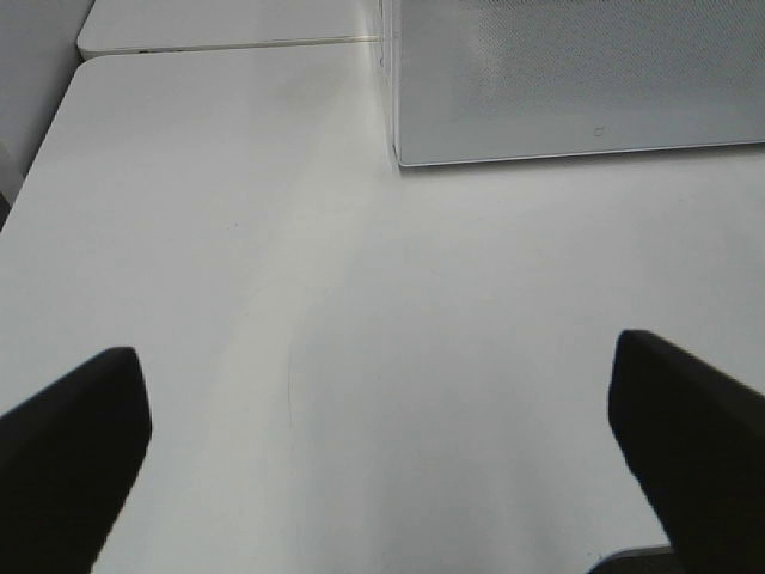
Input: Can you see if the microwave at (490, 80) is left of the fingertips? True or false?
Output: false
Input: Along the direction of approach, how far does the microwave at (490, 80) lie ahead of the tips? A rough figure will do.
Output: 15 inches
